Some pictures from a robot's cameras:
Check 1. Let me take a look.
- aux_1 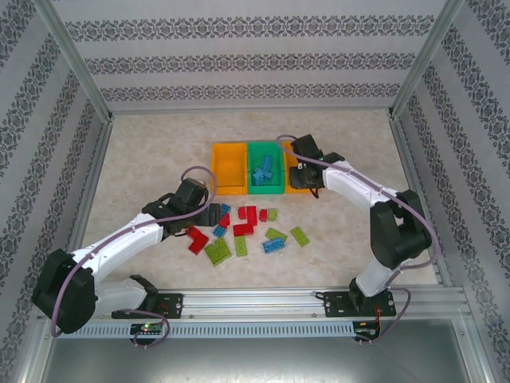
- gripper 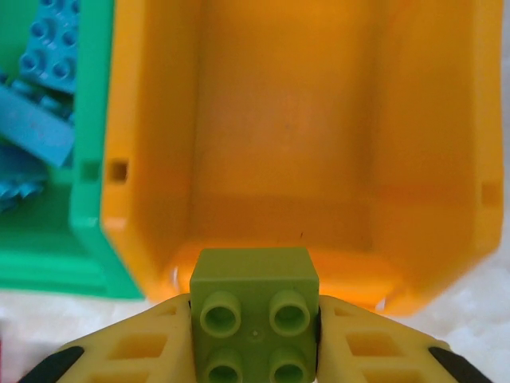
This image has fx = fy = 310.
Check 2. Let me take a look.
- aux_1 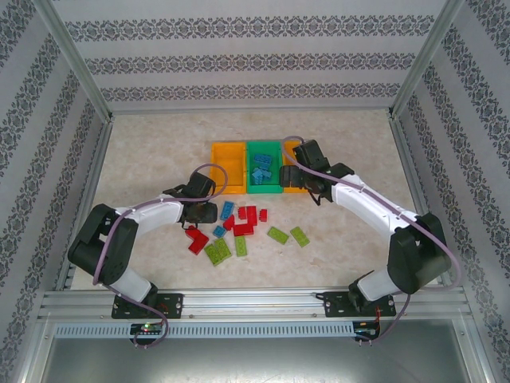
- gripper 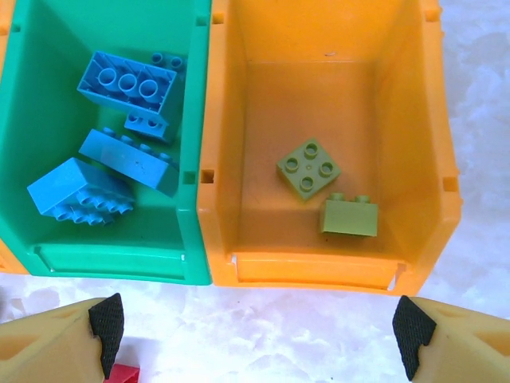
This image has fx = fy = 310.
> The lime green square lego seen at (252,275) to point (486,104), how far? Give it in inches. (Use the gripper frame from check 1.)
~3.6 in
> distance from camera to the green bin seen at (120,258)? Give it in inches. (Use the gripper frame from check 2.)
~7.4 in
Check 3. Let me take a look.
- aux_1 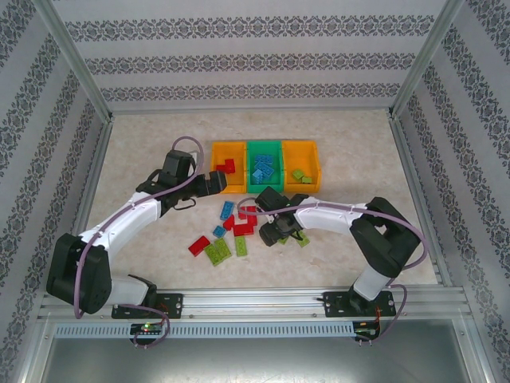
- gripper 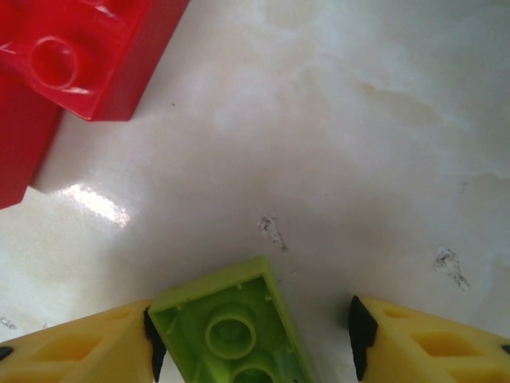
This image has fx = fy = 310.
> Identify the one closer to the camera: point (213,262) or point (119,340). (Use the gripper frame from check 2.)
Point (119,340)
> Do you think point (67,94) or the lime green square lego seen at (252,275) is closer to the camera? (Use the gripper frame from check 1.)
The lime green square lego seen at (252,275)
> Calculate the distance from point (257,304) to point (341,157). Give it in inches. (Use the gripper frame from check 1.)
~4.6 in
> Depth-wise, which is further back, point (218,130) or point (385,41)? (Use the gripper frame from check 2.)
Point (385,41)
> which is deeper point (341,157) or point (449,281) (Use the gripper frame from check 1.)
Point (341,157)
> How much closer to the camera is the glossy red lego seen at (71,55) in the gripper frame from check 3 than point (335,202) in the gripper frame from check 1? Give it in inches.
4.5 in
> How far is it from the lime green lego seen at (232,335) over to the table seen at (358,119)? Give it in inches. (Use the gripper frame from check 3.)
~2.6 in
